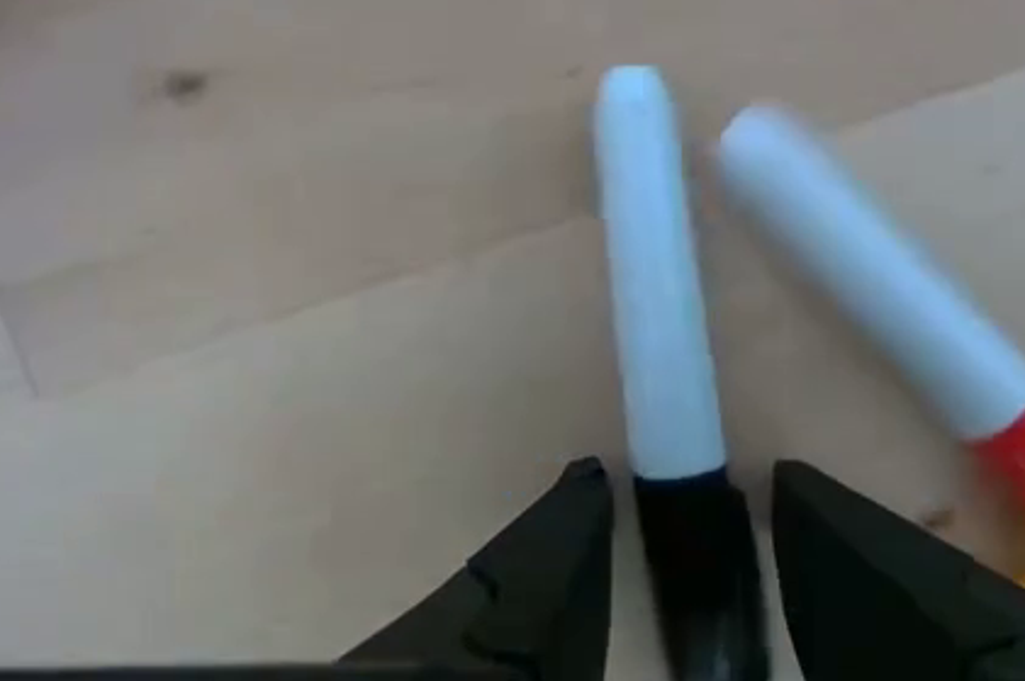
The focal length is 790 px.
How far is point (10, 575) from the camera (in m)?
0.11
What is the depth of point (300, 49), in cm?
9.8
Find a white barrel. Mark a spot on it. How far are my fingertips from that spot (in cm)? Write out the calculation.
Where the fingertips would meet: at (683, 491), depth ≈ 11.0 cm
White barrel: at (970, 370), depth ≈ 9.4 cm
Ahead = object depth - fingertip depth = 9.4 - 11.0 = -1.6 cm
Right of the fingertips ≈ 3.3 cm
Down from the fingertips ≈ -1.7 cm
Distance = √(ahead² + right² + down²) = √((-1.6)² + 3.3² + (-1.7)²) = 4.0 cm
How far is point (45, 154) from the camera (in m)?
0.10
